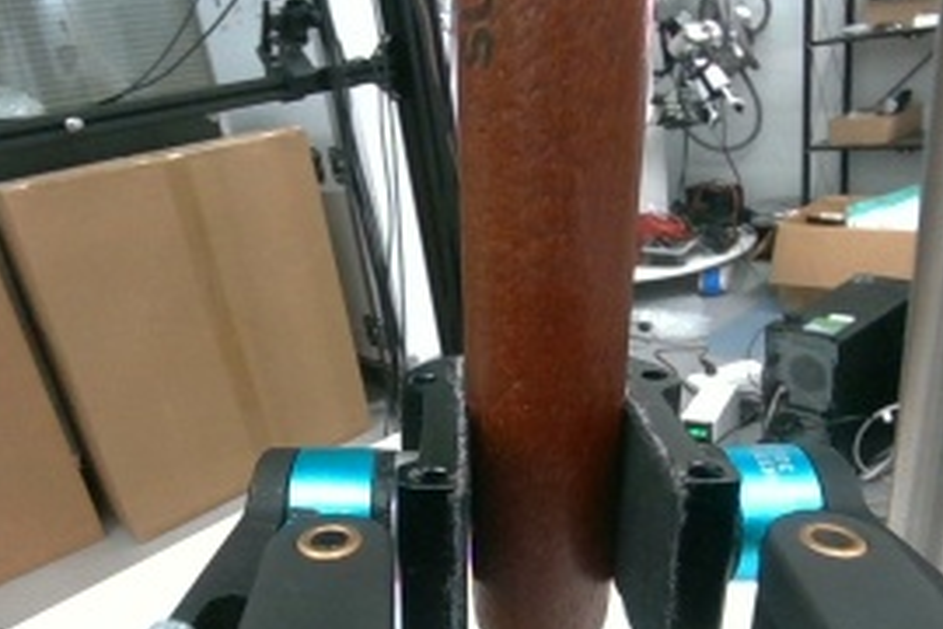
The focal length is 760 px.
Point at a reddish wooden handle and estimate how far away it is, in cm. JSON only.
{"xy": [550, 26], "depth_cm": 7.5}
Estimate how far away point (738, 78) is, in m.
3.272
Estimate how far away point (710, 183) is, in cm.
347.6
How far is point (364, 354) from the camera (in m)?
2.469
